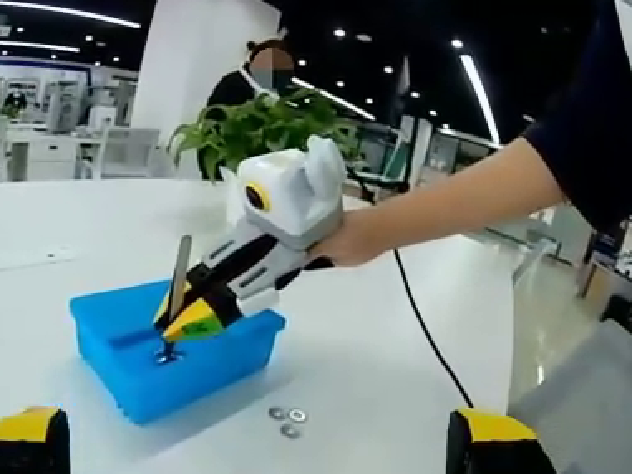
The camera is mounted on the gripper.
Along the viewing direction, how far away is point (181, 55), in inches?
Approximately 116.2 in.

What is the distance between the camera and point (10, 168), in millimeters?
Depth: 1842 mm.

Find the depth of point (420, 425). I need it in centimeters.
Somewhere near 28.9 cm.

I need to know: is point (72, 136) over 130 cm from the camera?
Yep

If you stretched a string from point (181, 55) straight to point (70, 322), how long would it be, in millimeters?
Looks like 3433 mm.

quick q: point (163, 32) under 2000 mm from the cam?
Nope

